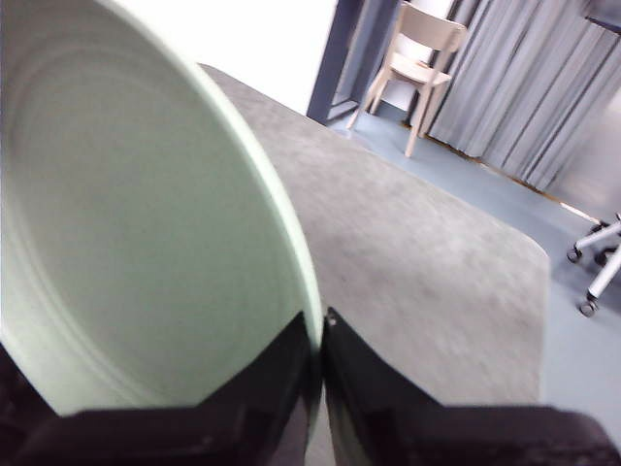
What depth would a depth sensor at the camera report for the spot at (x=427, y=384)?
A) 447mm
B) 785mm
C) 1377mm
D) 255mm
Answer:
A
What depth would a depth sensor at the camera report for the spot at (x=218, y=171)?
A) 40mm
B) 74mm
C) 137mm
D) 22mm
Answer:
C
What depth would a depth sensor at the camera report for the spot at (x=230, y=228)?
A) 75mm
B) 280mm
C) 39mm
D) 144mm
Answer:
D
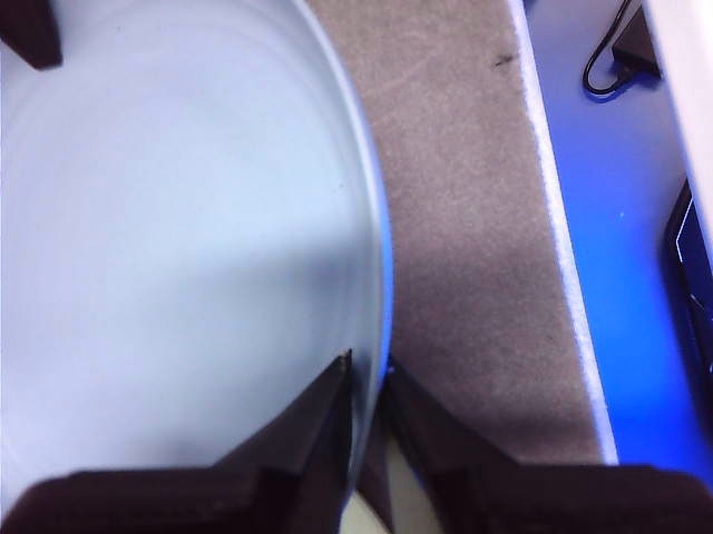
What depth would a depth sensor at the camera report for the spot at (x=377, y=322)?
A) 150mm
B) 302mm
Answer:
A
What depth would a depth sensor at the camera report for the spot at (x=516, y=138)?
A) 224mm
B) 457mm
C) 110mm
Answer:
A
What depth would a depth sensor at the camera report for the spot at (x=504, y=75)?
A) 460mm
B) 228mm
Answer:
B
